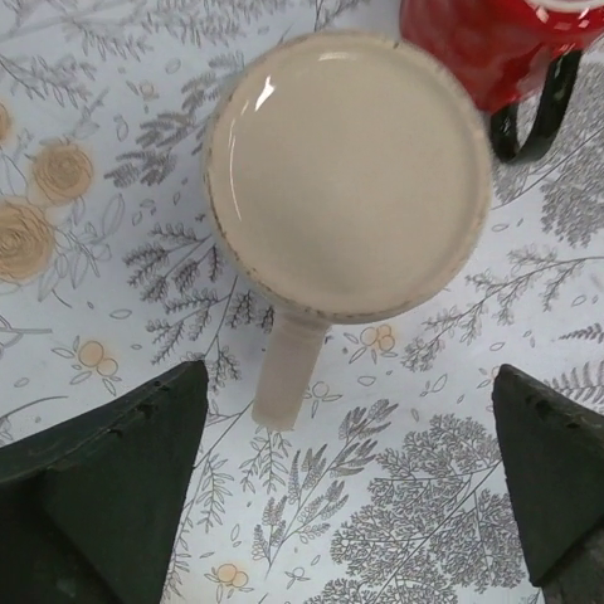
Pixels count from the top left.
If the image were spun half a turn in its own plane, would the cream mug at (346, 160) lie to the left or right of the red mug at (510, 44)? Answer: Right.
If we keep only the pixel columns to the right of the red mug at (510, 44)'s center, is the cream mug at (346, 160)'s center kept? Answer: No.
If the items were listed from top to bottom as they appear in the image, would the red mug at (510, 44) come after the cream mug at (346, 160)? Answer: No.
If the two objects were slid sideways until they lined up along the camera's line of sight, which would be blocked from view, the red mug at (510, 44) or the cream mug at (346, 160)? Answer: The red mug.
